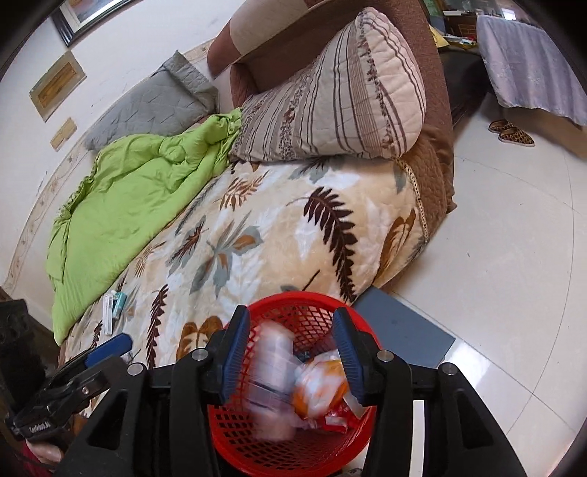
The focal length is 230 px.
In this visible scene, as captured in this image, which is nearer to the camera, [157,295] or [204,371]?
[204,371]

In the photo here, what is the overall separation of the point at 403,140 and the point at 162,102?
989mm

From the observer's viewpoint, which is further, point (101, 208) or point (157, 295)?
point (101, 208)

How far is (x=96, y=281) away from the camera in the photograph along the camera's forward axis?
59.2 cm

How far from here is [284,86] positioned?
1.930 ft

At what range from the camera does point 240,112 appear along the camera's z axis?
2.371 ft

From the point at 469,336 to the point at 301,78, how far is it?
81.3 centimetres

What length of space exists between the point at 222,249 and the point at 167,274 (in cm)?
17.1

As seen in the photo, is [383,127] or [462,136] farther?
[462,136]

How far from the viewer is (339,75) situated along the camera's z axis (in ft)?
1.020

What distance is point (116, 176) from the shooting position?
705 millimetres

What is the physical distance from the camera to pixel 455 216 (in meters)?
0.672

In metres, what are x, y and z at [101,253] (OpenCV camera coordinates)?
(-0.731, 0.042, 0.628)

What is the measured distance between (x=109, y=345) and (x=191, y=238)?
0.378 meters

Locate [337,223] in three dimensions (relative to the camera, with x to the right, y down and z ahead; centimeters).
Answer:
(6.1, -2.1, 31.3)

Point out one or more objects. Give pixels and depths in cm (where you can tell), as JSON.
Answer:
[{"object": "red mesh basket", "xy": [294, 451]}, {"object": "leaf-print blanket", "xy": [279, 235], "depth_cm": 33.9}, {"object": "striped pillow", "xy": [330, 103], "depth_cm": 33.7}, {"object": "orange-and-white wrapper", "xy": [323, 389]}, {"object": "grey board", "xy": [404, 330], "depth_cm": 31.7}, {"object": "small white-and-teal box", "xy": [116, 304], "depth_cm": 44.1}]

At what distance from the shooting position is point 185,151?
0.655 meters

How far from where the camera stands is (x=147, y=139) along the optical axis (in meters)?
0.697
